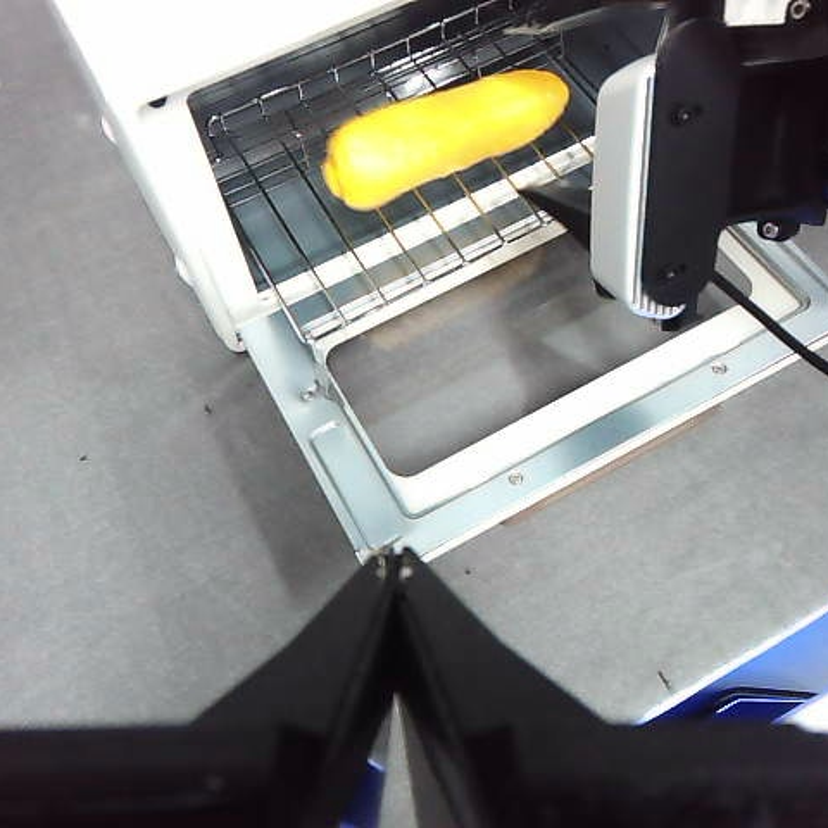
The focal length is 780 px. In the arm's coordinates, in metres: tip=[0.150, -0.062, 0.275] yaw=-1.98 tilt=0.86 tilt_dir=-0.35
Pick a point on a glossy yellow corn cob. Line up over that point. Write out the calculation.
Glossy yellow corn cob: pixel (421, 138)
Spot straight below the gripper: (440, 764)
Offset right in the picture ~ 0.003 m
Offset up in the picture ~ 0.265 m
Picture right, in the arm's axes = (cos(yaw), sin(yaw)) = (cos(-1.98), sin(-1.98)) = (-0.398, -0.917)
Picture up, in the arm's axes = (-sin(yaw), cos(yaw)) = (0.917, -0.398)
Move = offset right * picture right + offset up * picture up = 0.003 * (-0.398, -0.917) + 0.265 * (0.917, -0.398) = (0.242, -0.108) m
Target = tip + move = (0.150, -0.062) + (0.242, -0.108) = (0.392, -0.170) m
Length of the move = sqrt(0.242**2 + (-0.108)**2) = 0.265 m
Lined up before moving (within 0.02 m)? 0.265 >= 0.02, so no
